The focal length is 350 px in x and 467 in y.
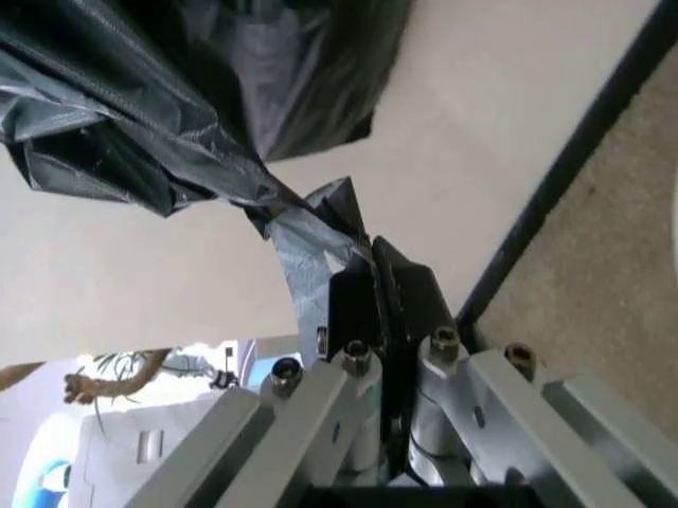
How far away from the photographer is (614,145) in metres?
0.466

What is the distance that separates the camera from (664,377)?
41.8cm

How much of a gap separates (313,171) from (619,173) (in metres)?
0.416

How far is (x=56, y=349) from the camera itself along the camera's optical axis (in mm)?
574

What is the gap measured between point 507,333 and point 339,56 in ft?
1.876

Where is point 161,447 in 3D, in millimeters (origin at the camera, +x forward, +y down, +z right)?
(1116, 467, -568)

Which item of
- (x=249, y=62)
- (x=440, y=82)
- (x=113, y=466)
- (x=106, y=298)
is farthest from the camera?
(x=113, y=466)

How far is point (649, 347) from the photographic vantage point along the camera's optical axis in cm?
43.2

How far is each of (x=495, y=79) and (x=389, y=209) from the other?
0.185 m

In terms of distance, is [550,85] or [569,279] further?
[569,279]

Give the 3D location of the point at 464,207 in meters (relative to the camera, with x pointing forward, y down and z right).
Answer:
(0.538, -0.058, 0.203)

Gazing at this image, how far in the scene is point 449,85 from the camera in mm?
392

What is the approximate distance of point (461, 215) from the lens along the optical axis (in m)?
0.547

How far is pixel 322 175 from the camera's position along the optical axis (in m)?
0.446

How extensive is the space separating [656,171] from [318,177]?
421 millimetres

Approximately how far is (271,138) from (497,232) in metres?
0.431

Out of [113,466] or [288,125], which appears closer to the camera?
[288,125]

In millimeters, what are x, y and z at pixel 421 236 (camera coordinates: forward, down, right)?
(565, -25, 141)

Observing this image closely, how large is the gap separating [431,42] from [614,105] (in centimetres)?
28.1

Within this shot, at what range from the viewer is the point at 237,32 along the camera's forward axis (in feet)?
0.875

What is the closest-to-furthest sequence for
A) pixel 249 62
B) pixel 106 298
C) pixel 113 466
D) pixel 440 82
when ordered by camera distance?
pixel 249 62
pixel 440 82
pixel 106 298
pixel 113 466

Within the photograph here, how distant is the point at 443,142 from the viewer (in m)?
0.446

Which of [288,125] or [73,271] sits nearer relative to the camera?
[288,125]
